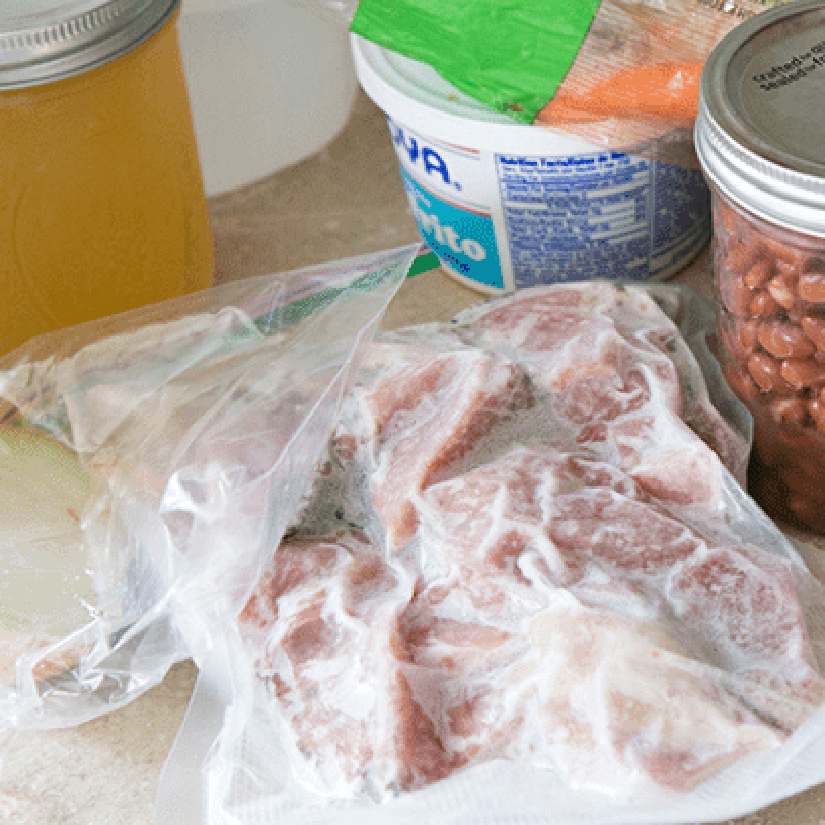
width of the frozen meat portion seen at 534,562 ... 127 mm
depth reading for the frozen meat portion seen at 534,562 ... 496 mm
